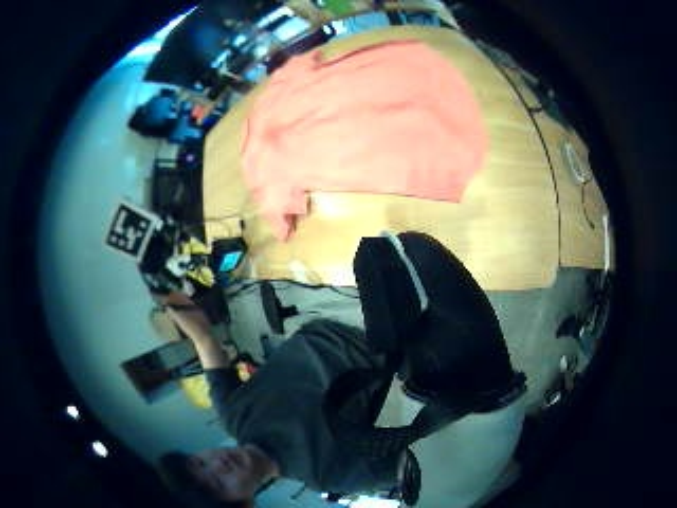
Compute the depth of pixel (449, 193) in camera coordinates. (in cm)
Approximately 22.4 centimeters.
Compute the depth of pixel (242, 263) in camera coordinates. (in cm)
Approximately 61.0 centimeters.
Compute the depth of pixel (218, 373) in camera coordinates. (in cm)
Approximately 40.3 centimeters.
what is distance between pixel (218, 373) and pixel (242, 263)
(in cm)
The distance is about 41.4 centimeters.
